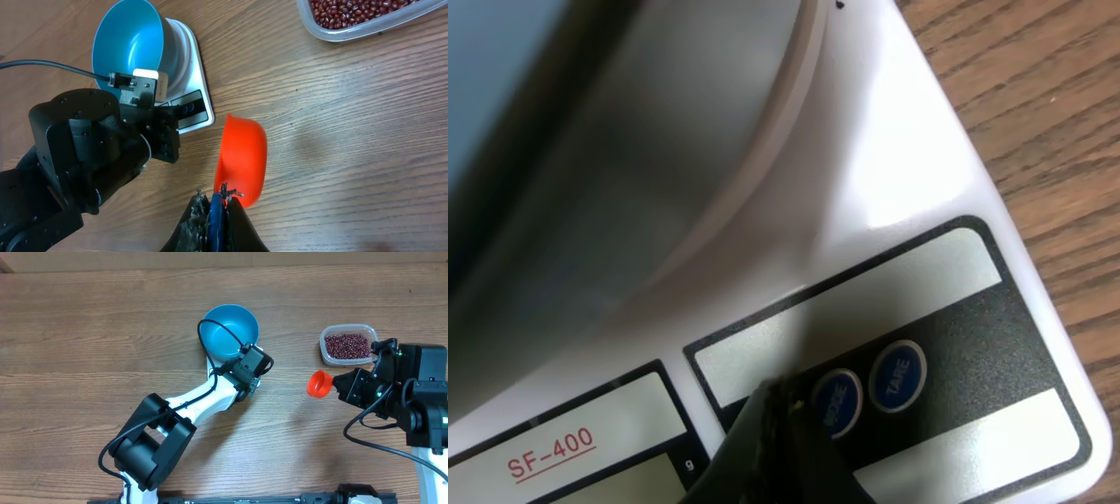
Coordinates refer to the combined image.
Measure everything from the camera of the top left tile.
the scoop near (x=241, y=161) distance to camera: 5.2 in.
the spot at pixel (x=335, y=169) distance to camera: 12.1 in.
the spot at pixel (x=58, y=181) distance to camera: 8.0 in.
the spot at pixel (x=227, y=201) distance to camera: 3.3 in.
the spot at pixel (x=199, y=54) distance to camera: 15.8 in.
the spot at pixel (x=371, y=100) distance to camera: 11.5 in.
